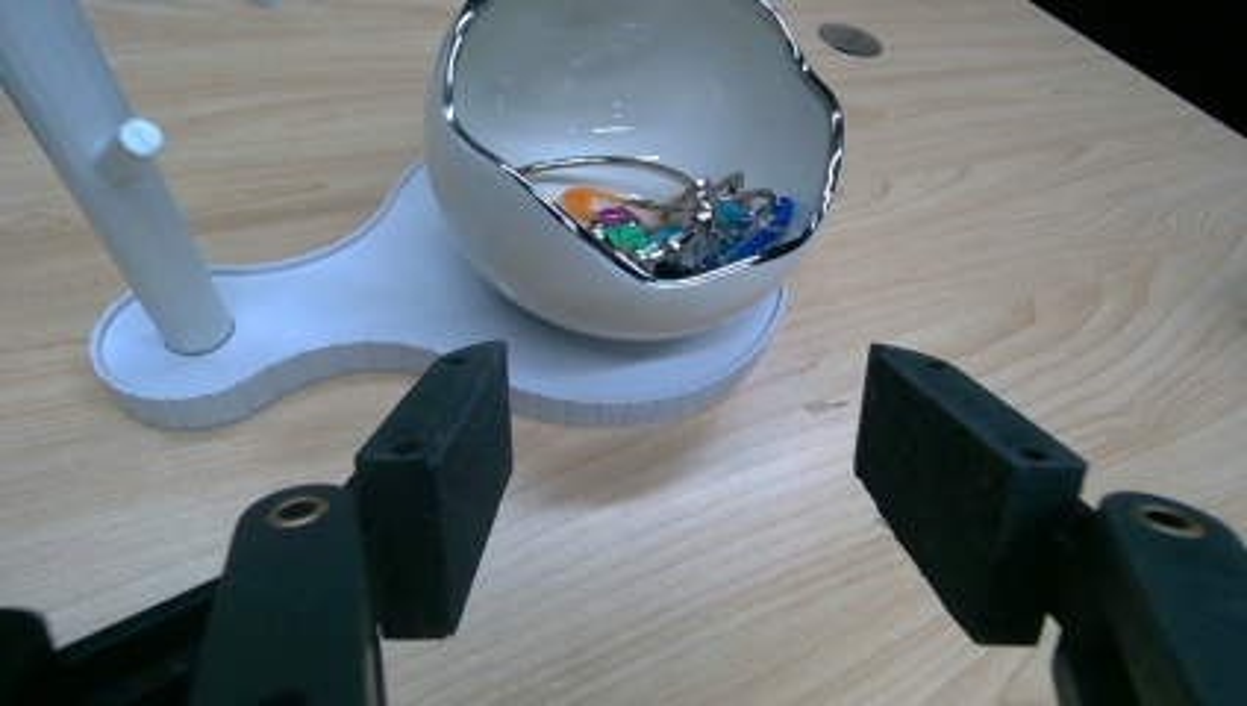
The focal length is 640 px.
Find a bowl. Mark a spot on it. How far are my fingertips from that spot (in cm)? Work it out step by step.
Where the fingertips would meet: pixel (678, 395), depth ≈ 11.4 cm
Bowl: pixel (633, 122), depth ≈ 25.9 cm
Ahead = object depth − fingertip depth = 25.9 − 11.4 = 14.5 cm
Right of the fingertips ≈ -0.6 cm
Down from the fingertips ≈ -10.1 cm
Total distance = √(ahead² + right² + down²) = √(14.5² + (-0.6)² + (-10.1)²) = 17.7 cm
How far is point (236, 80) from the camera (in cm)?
31.2
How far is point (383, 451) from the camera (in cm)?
7.1
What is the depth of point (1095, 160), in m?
0.41
